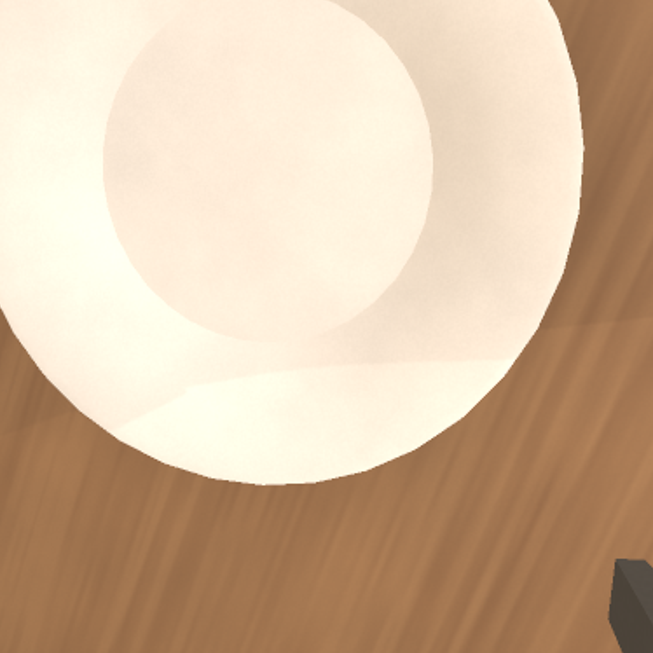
Does the TCP fall short of the plate at (x=273, y=164) after 200 mm along its heading? Return a boolean.
false
Which way should I jog the tool to line it up with point (x=37, y=21), left or right? Answer in a sentence.
Aligning the TCP with point (x=37, y=21) requires a shift to the left.
how far sideways is point (x=135, y=564) from the tool tip
Measure in mm. No need to be exact. Answer in a sentence.
Laterally, point (x=135, y=564) lies away from the gripper tips by 55 mm to the left.
hand lined up w/ the plate at (x=273, y=164) to within 20 mm? Return a boolean.
false
Along the approach direction, how far must the gripper still advance to reach point (x=37, y=21)? Measure in mm. No need to be exact. Answer in a sentence.
Point (x=37, y=21) lies ahead of the gripper tips, along the gripper axis, by 147 mm.
In the gripper's own coordinates, how far up or down is point (x=37, y=21) from its approach axis? Measure in mm. No need to be exact. Answer in a sentence.
Looking through the wrist camera, the vertical separation between the gripper's forward line and point (x=37, y=21) is 77 mm up.
How far in the gripper's pointing direction does point (x=135, y=564) lie beyond the fingertips? Measure in mm. No need to be exact. Answer in a sentence.
Counting only the direction the gripper points, point (x=135, y=564) is ahead of the jaw tips by 127 mm.
